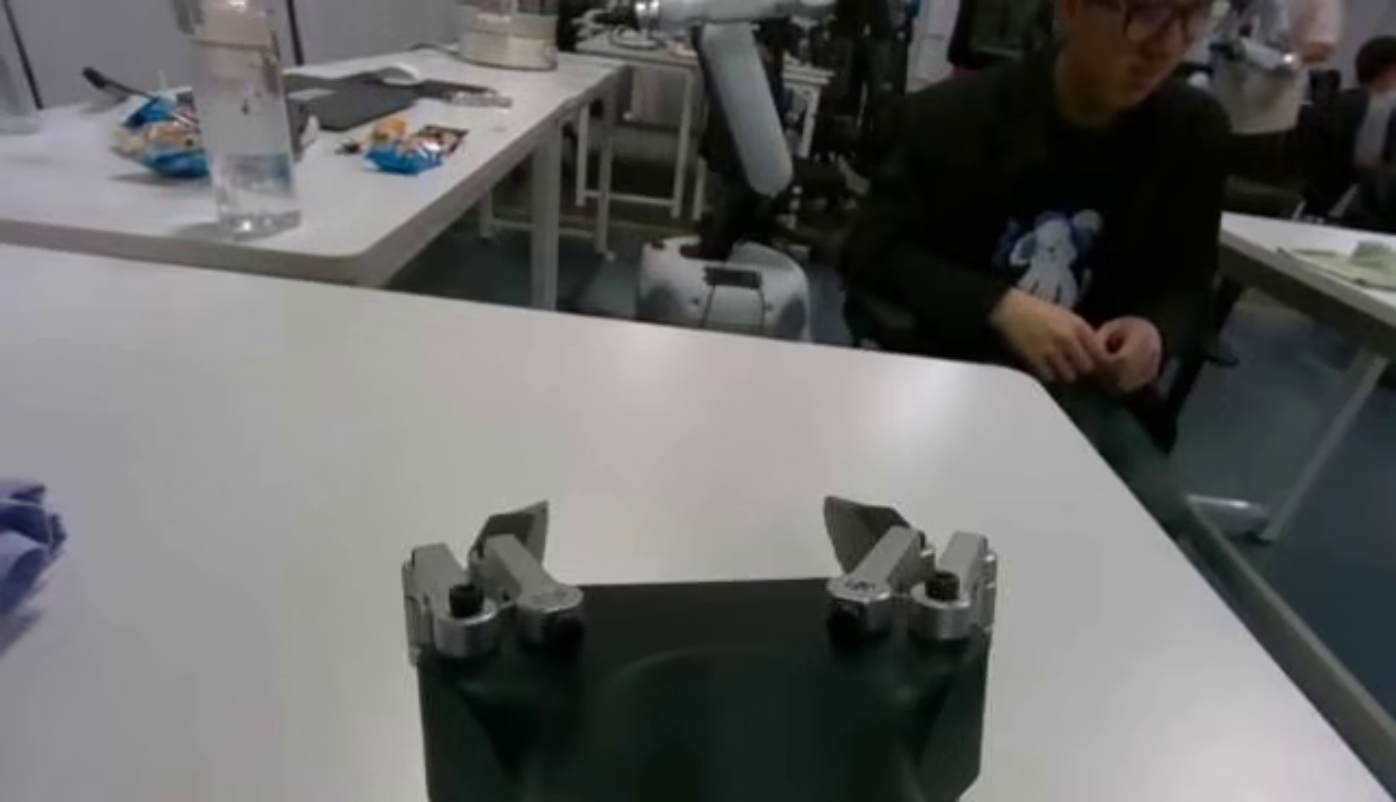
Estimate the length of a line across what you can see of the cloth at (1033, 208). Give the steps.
Actual size ~ 48.4 cm
Edges: (871, 192), (1218, 227)
Size in the image = sqrt((1218 - 871)**2 + (227 - 192)**2) = 349 px
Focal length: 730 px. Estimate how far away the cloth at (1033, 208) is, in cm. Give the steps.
Depth = focal length * actual size / size in the image = 730 * 48.4 / 349 = 101.2 cm
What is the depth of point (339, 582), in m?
0.316
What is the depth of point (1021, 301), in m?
0.940
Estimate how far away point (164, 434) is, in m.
0.387
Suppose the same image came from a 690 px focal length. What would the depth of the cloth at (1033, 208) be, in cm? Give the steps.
Depth = focal length * actual size / size in the image = 690 * 48.4 / 349 = 95.7 cm
